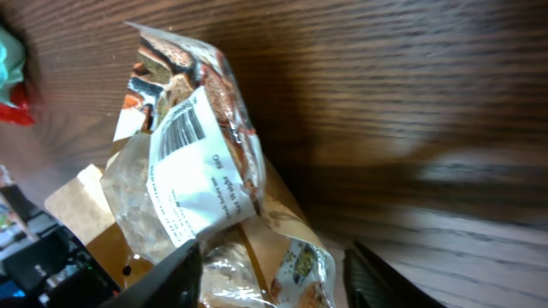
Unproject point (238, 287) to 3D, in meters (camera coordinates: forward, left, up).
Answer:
(0.093, 0.011, -0.045)

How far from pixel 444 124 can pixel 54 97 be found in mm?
304

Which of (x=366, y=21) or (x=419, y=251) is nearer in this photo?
(x=366, y=21)

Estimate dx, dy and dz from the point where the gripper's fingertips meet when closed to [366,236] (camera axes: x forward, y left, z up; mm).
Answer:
(22, -40, -1)

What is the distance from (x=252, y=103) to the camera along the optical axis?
0.118m

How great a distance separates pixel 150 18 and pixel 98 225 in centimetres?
12.2

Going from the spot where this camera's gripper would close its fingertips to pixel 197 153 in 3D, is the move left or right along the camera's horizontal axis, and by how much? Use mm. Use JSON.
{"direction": "left", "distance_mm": 22}

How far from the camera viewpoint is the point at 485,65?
6.9cm

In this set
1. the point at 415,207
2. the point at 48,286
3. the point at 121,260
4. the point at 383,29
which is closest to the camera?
the point at 383,29

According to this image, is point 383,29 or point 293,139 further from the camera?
point 293,139

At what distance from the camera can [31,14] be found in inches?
7.72

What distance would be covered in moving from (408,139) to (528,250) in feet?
0.159

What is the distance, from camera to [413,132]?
8.6 cm

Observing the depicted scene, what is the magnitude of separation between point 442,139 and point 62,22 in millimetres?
224

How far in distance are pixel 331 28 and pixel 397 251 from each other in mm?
89

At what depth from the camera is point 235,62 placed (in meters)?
0.113

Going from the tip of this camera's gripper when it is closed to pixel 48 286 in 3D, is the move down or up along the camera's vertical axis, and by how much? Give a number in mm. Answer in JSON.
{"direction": "down", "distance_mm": 133}

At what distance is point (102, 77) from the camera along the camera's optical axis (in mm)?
181

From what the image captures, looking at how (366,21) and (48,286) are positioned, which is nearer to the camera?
(366,21)

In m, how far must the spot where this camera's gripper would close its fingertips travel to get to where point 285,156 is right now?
0.043

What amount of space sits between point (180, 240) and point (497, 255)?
10.5 cm

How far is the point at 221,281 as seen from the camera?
3.77 inches

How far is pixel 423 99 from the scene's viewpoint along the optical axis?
80 millimetres

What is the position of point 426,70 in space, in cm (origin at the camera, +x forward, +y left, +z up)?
(7.6, -4.3, 2.3)

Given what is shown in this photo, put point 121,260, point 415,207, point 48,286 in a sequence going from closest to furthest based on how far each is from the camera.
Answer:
point 415,207, point 121,260, point 48,286

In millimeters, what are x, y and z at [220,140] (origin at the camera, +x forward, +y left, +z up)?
(84, 15, 4)

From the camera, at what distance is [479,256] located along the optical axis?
0.093m
